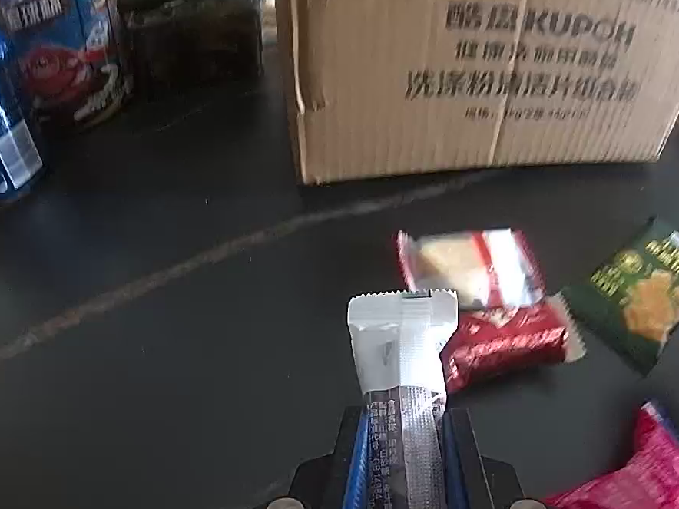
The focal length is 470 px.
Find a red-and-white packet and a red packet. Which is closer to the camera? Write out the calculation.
Red-and-white packet: pixel (471, 266), depth ~ 20.2 cm
Red packet: pixel (508, 347), depth ~ 16.8 cm
Compare the depths: 16.8 < 20.2
Closer: red packet
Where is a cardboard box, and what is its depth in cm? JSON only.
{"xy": [488, 34], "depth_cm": 18.6}
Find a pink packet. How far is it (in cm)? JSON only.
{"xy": [641, 489], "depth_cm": 12.4}
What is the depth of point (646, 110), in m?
0.239
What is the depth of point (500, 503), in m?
0.084
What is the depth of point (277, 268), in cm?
20.7
